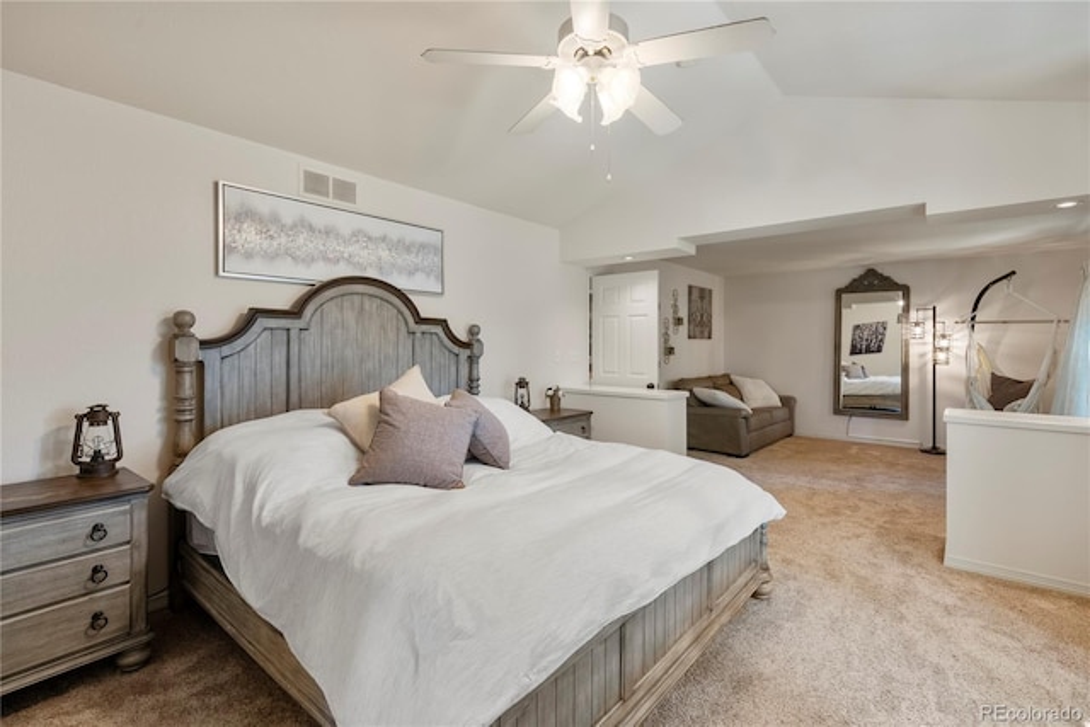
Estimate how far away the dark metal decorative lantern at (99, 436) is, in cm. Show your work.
Opposite edges: (97, 403), (96, 477)
True span ≈ 30.2 cm
Span in the image = sqrt((97 - 96)^2 + (477 - 403)^2) = 74 px
Focal length ≈ 490 px
Distance = focal length * true span / span in the image = 490 * 30.2 / 74 = 200.0 cm
